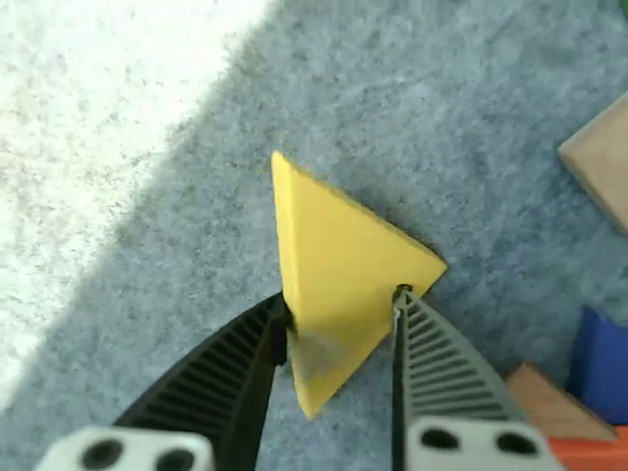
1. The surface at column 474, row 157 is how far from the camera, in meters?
0.116 meters
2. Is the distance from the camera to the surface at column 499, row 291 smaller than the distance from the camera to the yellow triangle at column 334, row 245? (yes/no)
No
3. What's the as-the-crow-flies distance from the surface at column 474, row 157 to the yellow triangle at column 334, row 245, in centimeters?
4.4 centimeters
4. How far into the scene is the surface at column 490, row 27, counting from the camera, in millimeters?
103 millimeters
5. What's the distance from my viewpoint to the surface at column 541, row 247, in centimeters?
12.5 centimeters
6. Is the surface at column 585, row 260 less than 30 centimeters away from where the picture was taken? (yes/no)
Yes
